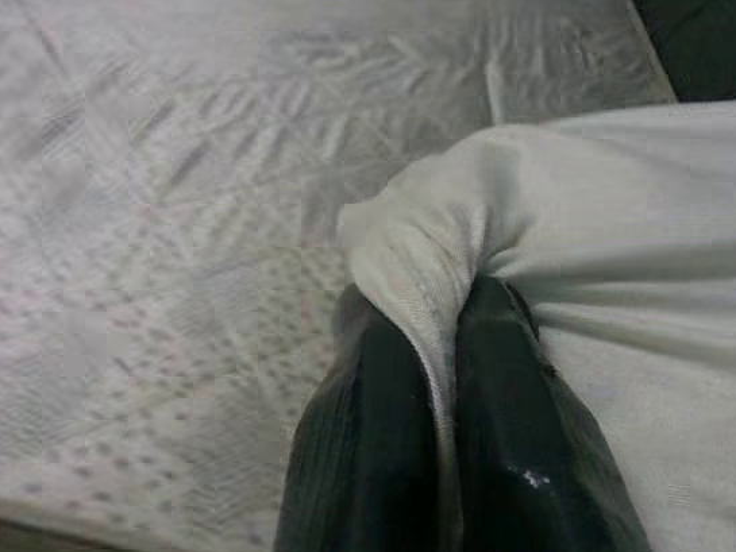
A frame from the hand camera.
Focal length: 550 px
Guess how far the spot at column 338, row 85 is from the lens. -> 73.4 centimeters
Distance of the spot at column 323, row 88 from the lens? -> 72.2 centimeters
Of the spot at column 254, row 416 and the spot at column 424, row 294, which lies nearer to the camera? -> The spot at column 424, row 294
Which is closer: the spot at column 601, row 247, the spot at column 47, row 145? -> The spot at column 601, row 247
what depth is the spot at column 91, row 317 at -> 44.6 centimeters
Length of the straight line joining the spot at column 323, row 88 and the spot at column 338, row 85? -> 2.4 centimeters
